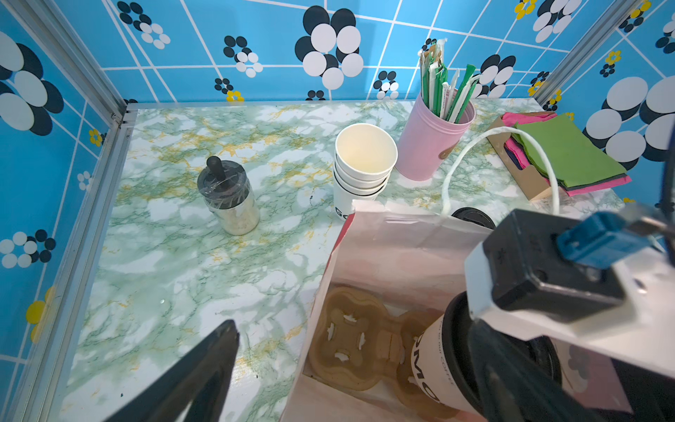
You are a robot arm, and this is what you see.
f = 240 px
The lid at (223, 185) sits toward which compass direction, east or west, if this photo was taken with the camera level and looking south?
(A) east
(B) west
(A)
Sweeping a sheet leftward across the whole view, which ends up covered last: the white cup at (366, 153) or the lid?
(A) the lid
(B) the white cup
(A)
